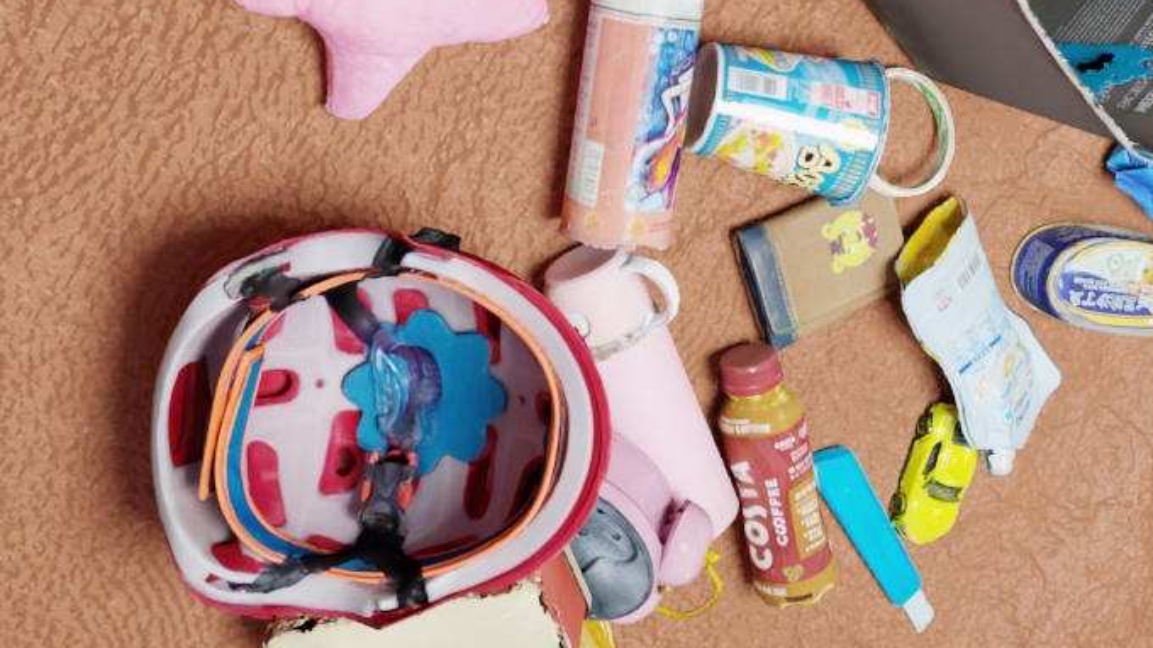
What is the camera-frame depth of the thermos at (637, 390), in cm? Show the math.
Opposite edges: (607, 249), (715, 533)
Physical size parallel to the image plane ~ 18.9 cm
Size in pixels = sqrt((715 - 607)**2 + (533 - 249)**2) = 304 px
Focal length ~ 1560 px
Distance = focal length * physical size / size in pixels = 1560 * 18.9 / 304 = 97.0 cm
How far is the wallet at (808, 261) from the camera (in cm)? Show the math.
Opposite edges: (748, 291), (902, 231)
Physical size parallel to the image plane ~ 11.0 cm
Size in pixels = sqrt((902 - 748)**2 + (291 - 231)**2) = 165 px
Distance = focal length * physical size / size in pixels = 1560 * 11.0 / 165 = 104.0 cm
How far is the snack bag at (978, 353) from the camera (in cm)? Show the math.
Opposite edges: (914, 231), (1029, 435)
Physical size parallel to the image plane ~ 16.3 cm
Size in pixels = sqrt((1029 - 914)**2 + (435 - 231)**2) = 234 px
Distance = focal length * physical size / size in pixels = 1560 * 16.3 / 234 = 108.7 cm
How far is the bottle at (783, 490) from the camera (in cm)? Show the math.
Opposite edges: (744, 342), (800, 605)
Physical size parallel to the image plane ~ 17.8 cm
Size in pixels = sqrt((800 - 744)**2 + (605 - 342)**2) = 269 px
Distance = focal length * physical size / size in pixels = 1560 * 17.8 / 269 = 103.2 cm
